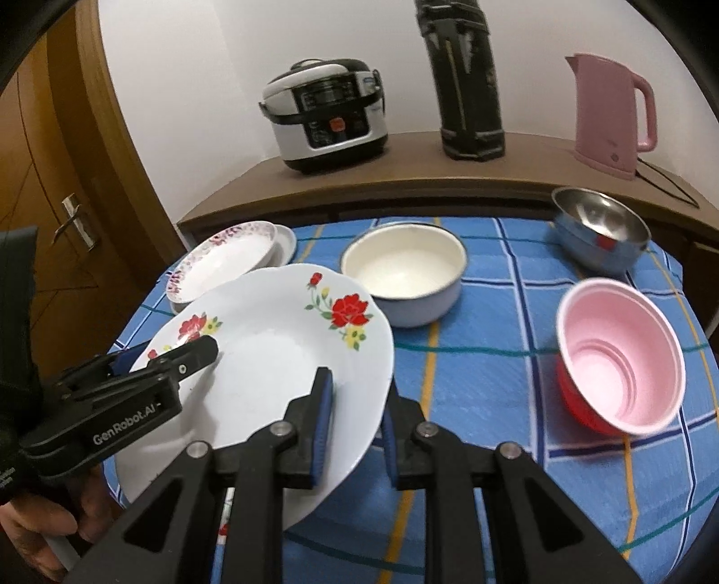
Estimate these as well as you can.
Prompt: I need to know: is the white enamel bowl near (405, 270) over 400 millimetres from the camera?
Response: No.

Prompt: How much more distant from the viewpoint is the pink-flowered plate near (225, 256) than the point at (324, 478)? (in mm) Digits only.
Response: 296

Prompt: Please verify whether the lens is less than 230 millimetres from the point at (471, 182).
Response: No.

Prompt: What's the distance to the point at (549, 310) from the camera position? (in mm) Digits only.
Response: 194

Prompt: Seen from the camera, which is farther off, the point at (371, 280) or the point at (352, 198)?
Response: point at (352, 198)

